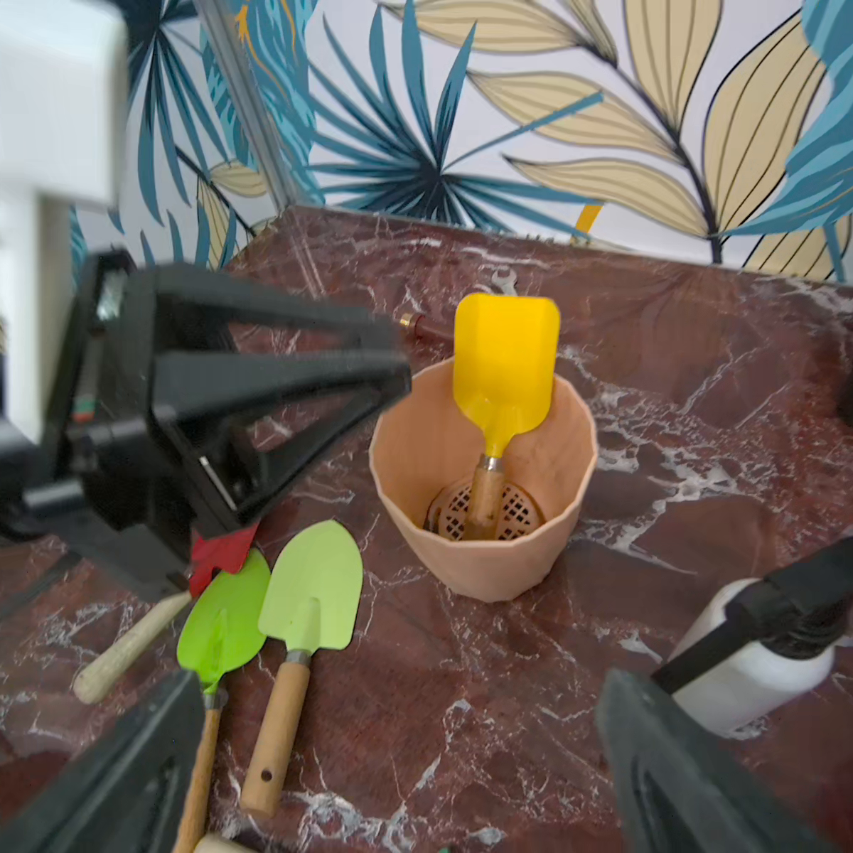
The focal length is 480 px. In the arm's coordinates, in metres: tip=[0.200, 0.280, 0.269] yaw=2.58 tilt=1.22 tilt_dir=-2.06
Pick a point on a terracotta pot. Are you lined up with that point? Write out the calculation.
Terracotta pot: pixel (427, 442)
Where the gripper would land if lowered straight down: (486, 825)
Gap right in the image ≈ -0.016 m
Gap up in the image ≈ 0.215 m
Image right, in the arm's axes = (cos(yaw), sin(yaw)) = (cos(2.58), sin(2.58)) = (-0.846, 0.533)
Image up, in the arm's axes = (-sin(yaw), cos(yaw)) = (-0.533, -0.846)
Move = gap right * image right + gap up * image up = -0.016 * (-0.846, 0.533) + 0.215 * (-0.533, -0.846) = (-0.101, -0.190) m
Goal = tip + move = (0.200, 0.280) + (-0.101, -0.190) = (0.099, 0.090) m
Length of the move = sqrt((-0.101)^2 + (-0.190)^2) = 0.215 m
Lined up (within 0.02 m)? 0.215 >= 0.02, so no
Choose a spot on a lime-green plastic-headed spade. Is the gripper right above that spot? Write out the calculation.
Lime-green plastic-headed spade: pixel (223, 637)
Where the gripper would land if lowered straight down: (486, 825)
Gap right in the image ≈ -0.182 m
Gap up in the image ≈ 0.103 m
Image right, in the arm's axes = (cos(yaw), sin(yaw)) = (cos(2.58), sin(2.58)) = (-0.846, 0.533)
Image up, in the arm's axes = (-sin(yaw), cos(yaw)) = (-0.533, -0.846)
Move = gap right * image right + gap up * image up = -0.182 * (-0.846, 0.533) + 0.103 * (-0.533, -0.846) = (0.099, -0.184) m
Goal = tip + move = (0.200, 0.280) + (0.099, -0.184) = (0.299, 0.096) m
Length of the move = sqrt(0.099^2 + (-0.184)^2) = 0.209 m
Lined up (within 0.02 m)? 0.209 >= 0.02, so no
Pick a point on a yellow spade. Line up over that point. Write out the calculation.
Yellow spade: pixel (503, 327)
Where the gripper would land if lowered straight down: (486, 825)
Gap right in the image ≈ 0.047 m
Gap up in the image ≈ 0.227 m
Image right, in the arm's axes = (cos(yaw), sin(yaw)) = (cos(2.58), sin(2.58)) = (-0.846, 0.533)
Image up, in the arm's axes = (-sin(yaw), cos(yaw)) = (-0.533, -0.846)
Move = gap right * image right + gap up * image up = 0.047 * (-0.846, 0.533) + 0.227 * (-0.533, -0.846) = (-0.161, -0.167) m
Goal = tip + move = (0.200, 0.280) + (-0.161, -0.167) = (0.039, 0.113) m
Length of the move = sqrt((-0.161)^2 + (-0.167)^2) = 0.232 m
Lined up before the move (within 0.02 m)? 0.232 >= 0.02, so no
